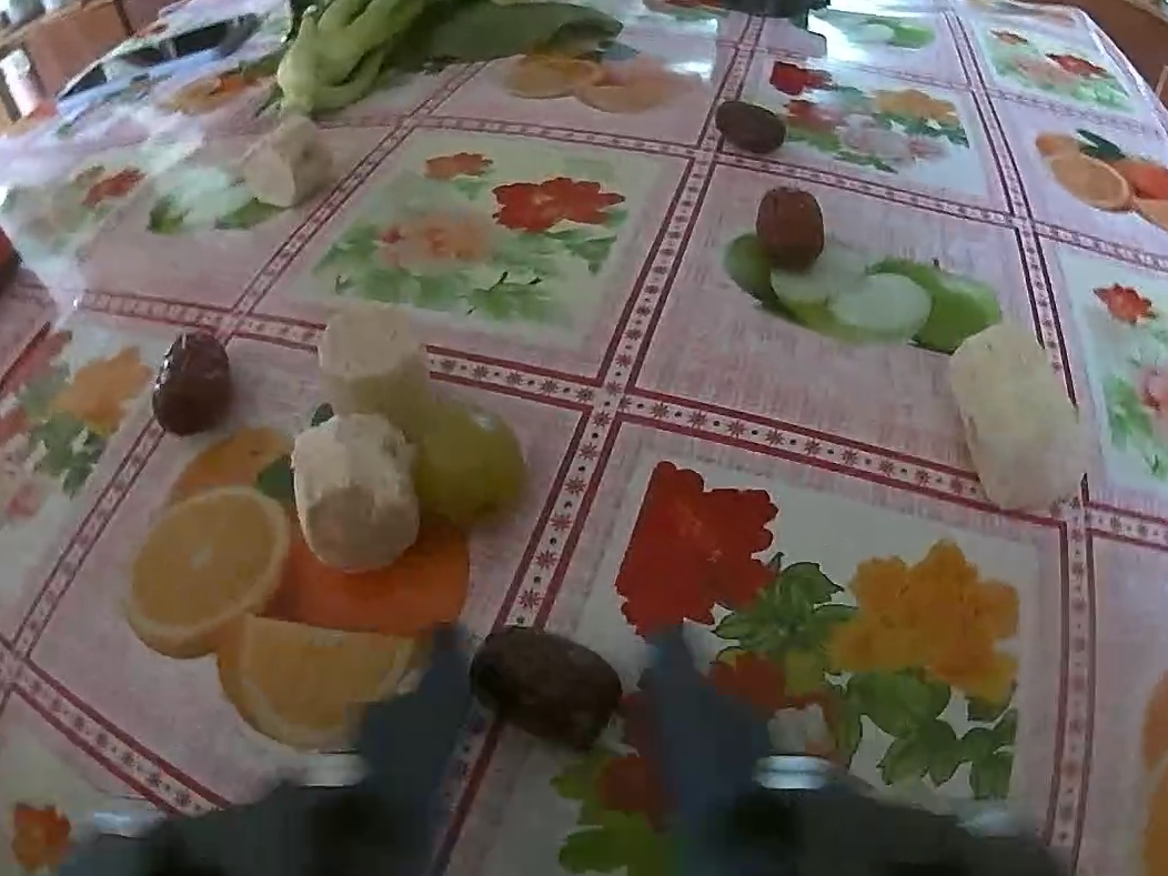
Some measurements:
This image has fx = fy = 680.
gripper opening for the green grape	2.3 cm
